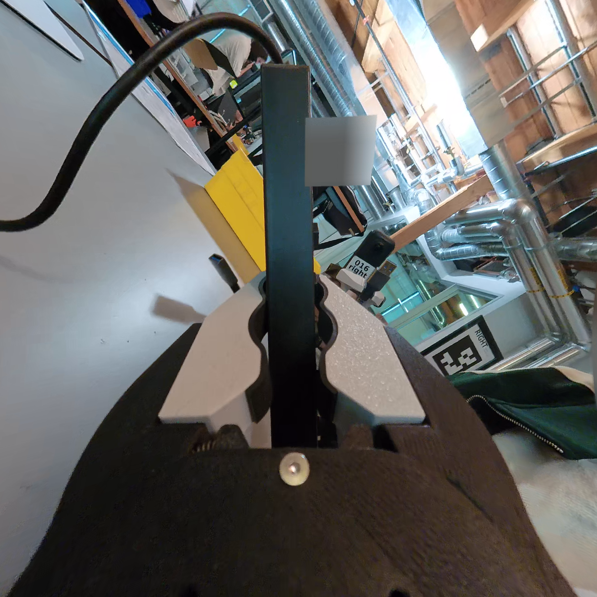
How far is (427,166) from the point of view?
445.8cm

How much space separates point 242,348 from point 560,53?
372.4 cm

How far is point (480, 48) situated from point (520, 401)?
3.463 metres

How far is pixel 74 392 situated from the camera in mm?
102

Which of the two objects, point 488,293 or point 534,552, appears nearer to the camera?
point 534,552

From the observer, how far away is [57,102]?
0.698ft

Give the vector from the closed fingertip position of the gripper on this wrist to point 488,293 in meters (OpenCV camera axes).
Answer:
(2.504, -0.057, 3.152)

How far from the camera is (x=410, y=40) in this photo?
2.321m

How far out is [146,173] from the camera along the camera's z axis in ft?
0.960

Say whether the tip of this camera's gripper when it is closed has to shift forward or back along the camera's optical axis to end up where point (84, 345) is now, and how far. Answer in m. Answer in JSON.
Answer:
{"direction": "back", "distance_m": 0.036}

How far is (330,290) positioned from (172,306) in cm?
13.5

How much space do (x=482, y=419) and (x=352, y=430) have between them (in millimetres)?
368

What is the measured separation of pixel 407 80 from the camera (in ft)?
12.928

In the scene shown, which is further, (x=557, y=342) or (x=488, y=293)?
(x=488, y=293)

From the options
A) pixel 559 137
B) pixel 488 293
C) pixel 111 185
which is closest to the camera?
pixel 111 185

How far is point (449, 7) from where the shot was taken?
80.60 inches

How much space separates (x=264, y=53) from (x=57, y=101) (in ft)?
10.876

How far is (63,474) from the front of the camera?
0.281 feet

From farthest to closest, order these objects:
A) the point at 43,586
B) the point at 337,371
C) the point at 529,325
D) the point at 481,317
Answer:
1. the point at 529,325
2. the point at 481,317
3. the point at 337,371
4. the point at 43,586

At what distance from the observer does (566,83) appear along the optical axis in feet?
7.301

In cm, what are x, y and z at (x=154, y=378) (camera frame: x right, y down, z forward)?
(-4.2, 2.3, 7.3)

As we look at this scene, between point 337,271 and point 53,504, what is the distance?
11.22 inches

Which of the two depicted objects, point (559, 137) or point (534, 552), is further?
point (559, 137)

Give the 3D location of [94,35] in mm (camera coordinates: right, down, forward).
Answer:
(-355, -458, 436)

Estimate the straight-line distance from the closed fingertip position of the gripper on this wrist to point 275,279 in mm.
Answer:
51

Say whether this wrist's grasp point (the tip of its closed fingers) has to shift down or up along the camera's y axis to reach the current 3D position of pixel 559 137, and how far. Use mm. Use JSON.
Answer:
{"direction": "up", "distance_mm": 1584}

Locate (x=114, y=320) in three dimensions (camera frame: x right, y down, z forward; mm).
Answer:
(-102, 12, 139)
